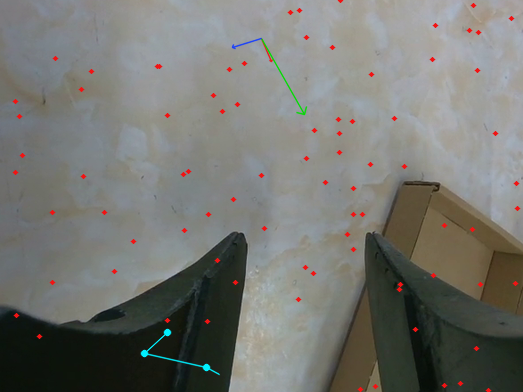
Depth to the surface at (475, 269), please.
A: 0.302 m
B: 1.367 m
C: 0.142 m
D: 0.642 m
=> A
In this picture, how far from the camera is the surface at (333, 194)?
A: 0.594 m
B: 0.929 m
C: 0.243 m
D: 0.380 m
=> C
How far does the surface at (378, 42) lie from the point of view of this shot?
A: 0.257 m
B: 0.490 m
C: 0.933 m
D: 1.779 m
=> A
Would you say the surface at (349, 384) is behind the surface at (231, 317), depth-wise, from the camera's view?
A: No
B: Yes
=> B
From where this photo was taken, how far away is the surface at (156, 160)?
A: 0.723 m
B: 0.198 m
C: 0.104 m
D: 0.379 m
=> B
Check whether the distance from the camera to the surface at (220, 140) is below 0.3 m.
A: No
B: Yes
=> B
